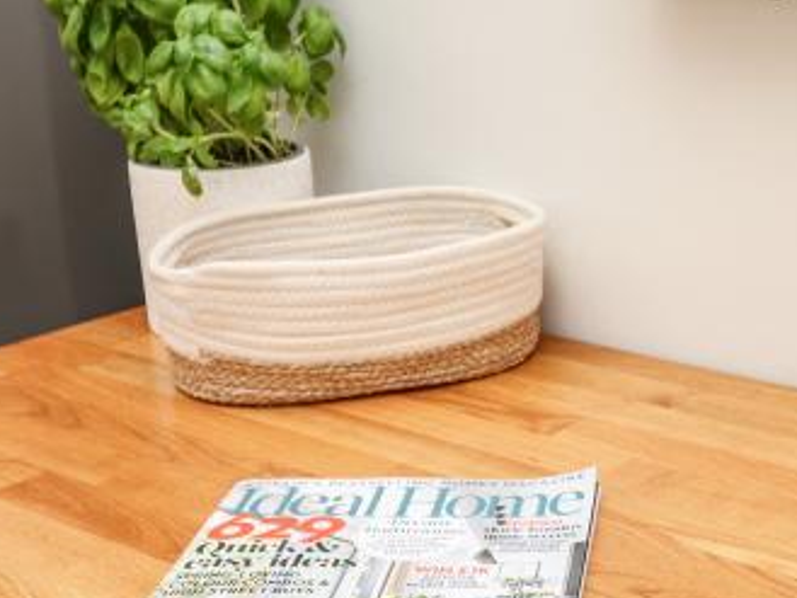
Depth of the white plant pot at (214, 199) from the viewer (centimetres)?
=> Roughly 144.6 cm.
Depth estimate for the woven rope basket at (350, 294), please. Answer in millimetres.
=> Roughly 1321 mm.
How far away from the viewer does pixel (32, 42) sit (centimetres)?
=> Roughly 163.9 cm.
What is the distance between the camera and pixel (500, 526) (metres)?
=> Roughly 1.171 m.
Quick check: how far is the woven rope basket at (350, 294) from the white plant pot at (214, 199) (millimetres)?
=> Roughly 173 mm.
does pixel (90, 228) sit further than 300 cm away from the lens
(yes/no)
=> No.
